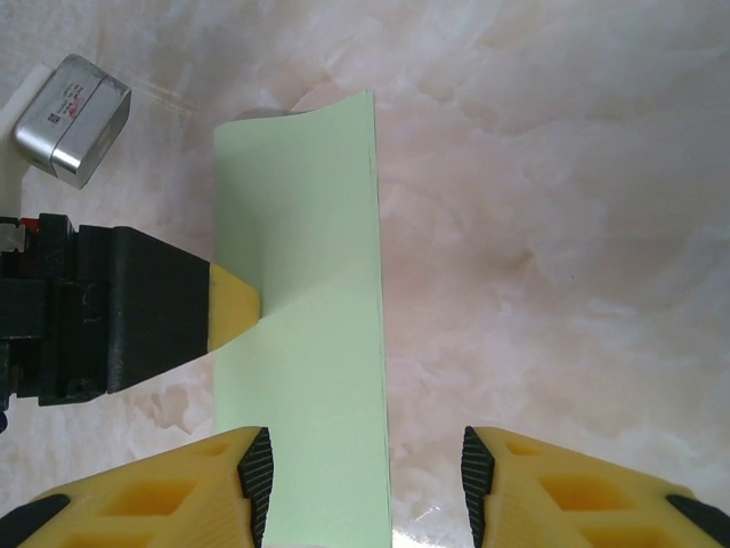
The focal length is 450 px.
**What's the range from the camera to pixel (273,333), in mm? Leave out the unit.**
223

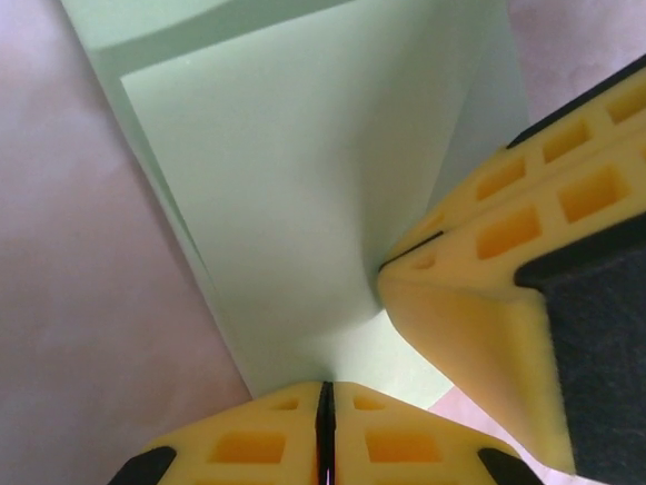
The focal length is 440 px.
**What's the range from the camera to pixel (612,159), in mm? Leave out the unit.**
58

